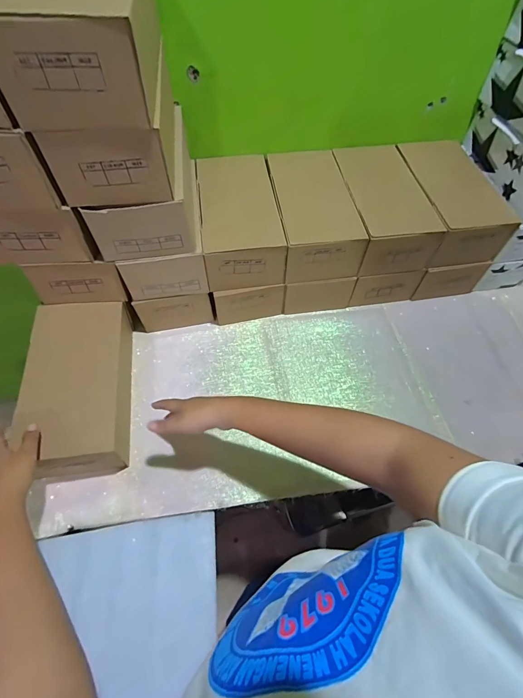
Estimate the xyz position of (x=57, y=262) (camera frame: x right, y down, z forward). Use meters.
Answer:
(-0.316, -0.136, 0.529)

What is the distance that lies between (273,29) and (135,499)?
0.79 metres

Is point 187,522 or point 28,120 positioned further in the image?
point 187,522

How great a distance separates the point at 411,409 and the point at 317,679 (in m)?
0.51

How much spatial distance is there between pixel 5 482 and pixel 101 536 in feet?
0.60

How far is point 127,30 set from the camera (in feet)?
1.01

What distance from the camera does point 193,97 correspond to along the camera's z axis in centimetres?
59.4

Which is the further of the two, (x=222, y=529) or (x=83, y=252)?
(x=222, y=529)

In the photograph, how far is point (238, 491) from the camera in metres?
0.55

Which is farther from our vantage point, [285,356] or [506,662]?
[285,356]

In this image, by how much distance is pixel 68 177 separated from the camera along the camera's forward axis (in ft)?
1.38

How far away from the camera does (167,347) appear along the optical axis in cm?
68.2

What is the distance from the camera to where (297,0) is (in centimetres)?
51.4

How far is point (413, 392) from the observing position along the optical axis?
654 millimetres

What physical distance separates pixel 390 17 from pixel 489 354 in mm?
620

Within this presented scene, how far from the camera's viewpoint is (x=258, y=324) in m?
0.72

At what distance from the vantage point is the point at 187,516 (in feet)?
1.76

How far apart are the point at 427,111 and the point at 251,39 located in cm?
37.1

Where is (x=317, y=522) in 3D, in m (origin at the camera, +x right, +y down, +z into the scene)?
(0.184, 0.569, 1.142)

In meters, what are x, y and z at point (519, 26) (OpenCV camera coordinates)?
(0.425, -0.533, 0.544)

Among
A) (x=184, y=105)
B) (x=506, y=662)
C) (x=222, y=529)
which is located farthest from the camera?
(x=222, y=529)

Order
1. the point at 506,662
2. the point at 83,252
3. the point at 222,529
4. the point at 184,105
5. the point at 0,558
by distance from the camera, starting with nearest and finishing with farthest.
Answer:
the point at 506,662 → the point at 0,558 → the point at 83,252 → the point at 184,105 → the point at 222,529

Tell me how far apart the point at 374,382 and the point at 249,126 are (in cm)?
55.5
